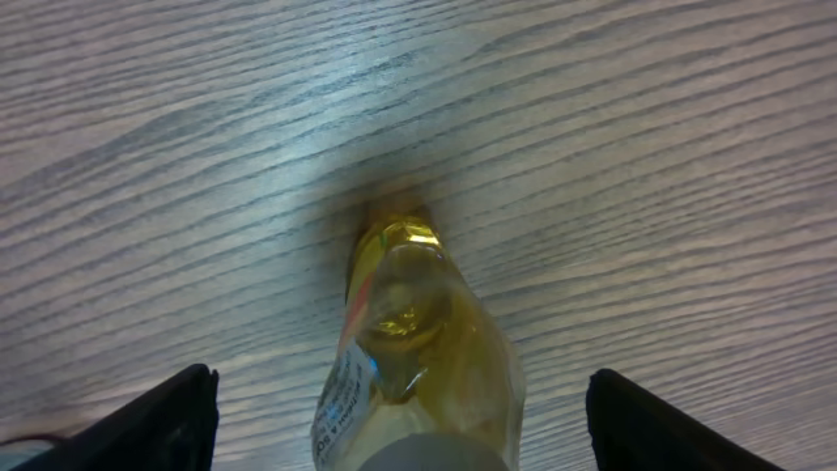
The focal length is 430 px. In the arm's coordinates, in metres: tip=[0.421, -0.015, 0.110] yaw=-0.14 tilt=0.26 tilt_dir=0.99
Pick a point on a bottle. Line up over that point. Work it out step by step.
Bottle: at (420, 406)
Going straight down, the gripper lands at: (413, 389)
Error right in the picture ≈ -0.001 m
Error up in the picture ≈ 0.007 m (measured in the arm's xy plane; from this camera angle, the point appears below the landing spot)
Picture right, in the arm's axes = (cos(yaw), sin(yaw)) = (cos(-0.14), sin(-0.14)) = (0.990, -0.140)
Picture up, in the arm's axes = (-sin(yaw), cos(yaw)) = (0.140, 0.990)
Move = error right * picture right + error up * picture up = -0.001 * (0.990, -0.140) + 0.007 * (0.140, 0.990) = (0.000, 0.007) m
Target = tip + move = (0.421, -0.015) + (0.000, 0.007) = (0.421, -0.008) m
Length of the move = sqrt(0.000^2 + 0.007^2) = 0.007 m
Lined up before moving (within 0.02 m)? 0.007 < 0.02, so yes
